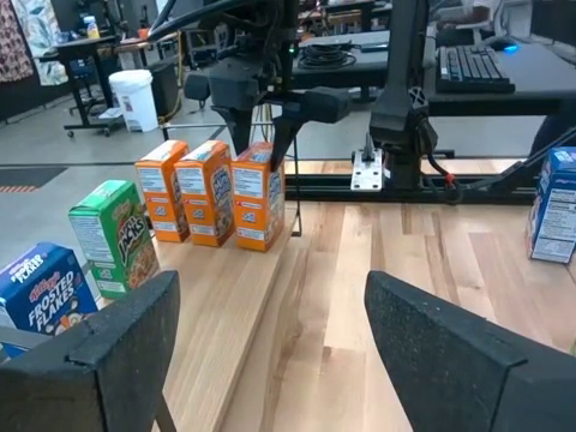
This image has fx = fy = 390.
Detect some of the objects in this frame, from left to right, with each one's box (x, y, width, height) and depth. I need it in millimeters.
- green cereal box: [68, 180, 90, 119]; 412 mm
- white trash bin: [109, 70, 49, 62]; 4006 mm
- orange cereal box: [136, 140, 54, 102]; 505 mm
- wooden shelf board: [156, 205, 139, 227]; 448 mm
- orange cereal box: [175, 140, 59, 106]; 474 mm
- wooden shelf board: [220, 240, 87, 192]; 363 mm
- black keyboard: [436, 46, 79, 48]; 984 mm

